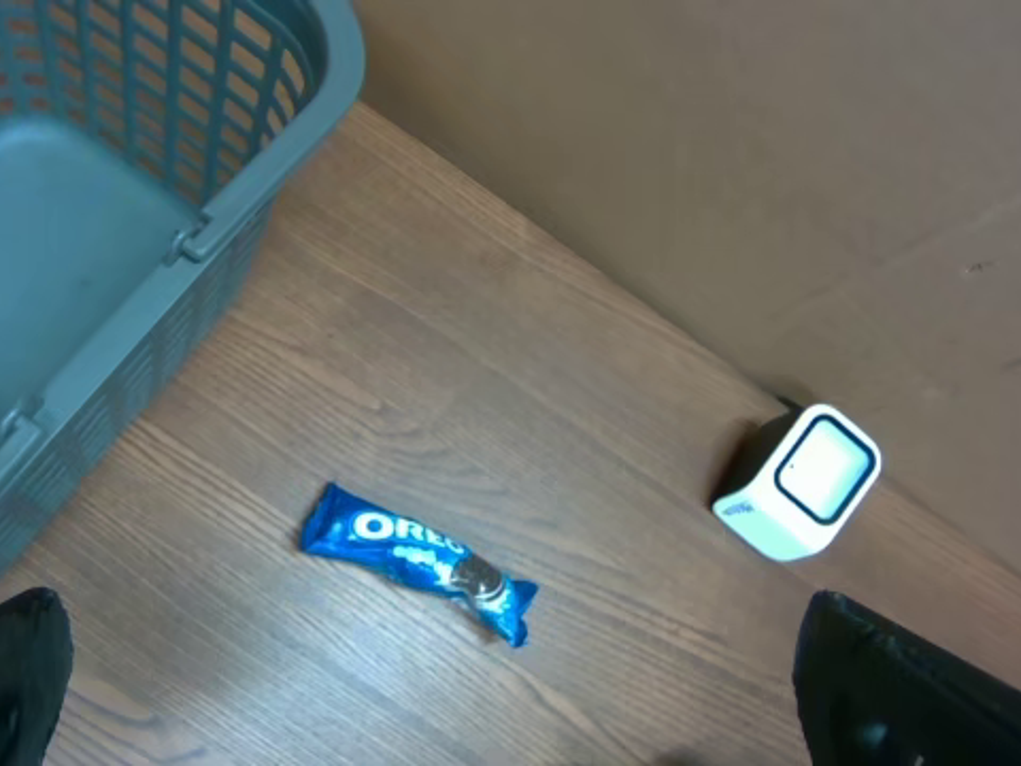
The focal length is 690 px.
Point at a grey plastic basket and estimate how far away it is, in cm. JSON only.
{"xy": [22, 160], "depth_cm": 54.8}
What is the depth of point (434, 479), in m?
0.582
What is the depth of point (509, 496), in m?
0.597
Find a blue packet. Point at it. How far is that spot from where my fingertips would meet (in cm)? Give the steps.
Where the fingertips would meet: pixel (418, 631), depth ≈ 9.5 cm
Blue packet: pixel (358, 533), depth ≈ 51.6 cm
Ahead = object depth − fingertip depth = 51.6 − 9.5 = 42.1 cm
Right of the fingertips ≈ -4.9 cm
Down from the fingertips ≈ 7.5 cm
Straight-line distance = √(ahead² + right² + down²) = √(42.1² + (-4.9)² + 7.5²) = 43.0 cm
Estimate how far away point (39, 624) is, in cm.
8.8
